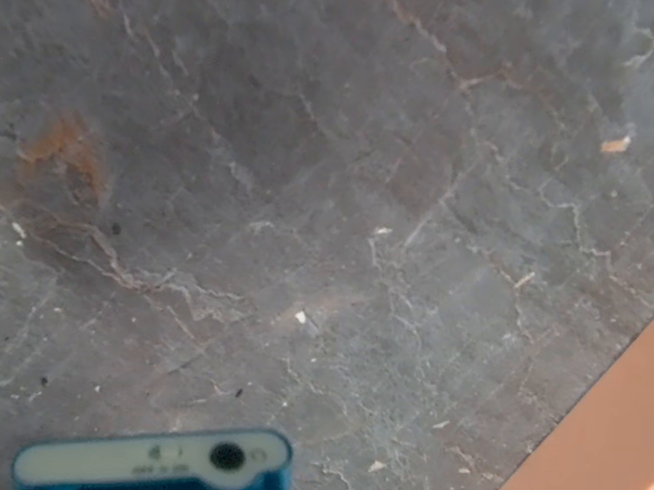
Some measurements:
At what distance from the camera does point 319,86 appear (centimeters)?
11.9 centimeters.
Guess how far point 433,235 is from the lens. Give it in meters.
0.159 meters.
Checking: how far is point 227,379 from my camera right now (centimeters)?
15.0 centimeters.
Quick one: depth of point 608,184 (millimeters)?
182 millimeters.
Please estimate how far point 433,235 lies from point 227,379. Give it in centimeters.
6.1 centimeters.
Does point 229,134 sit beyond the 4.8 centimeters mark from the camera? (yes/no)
Yes.
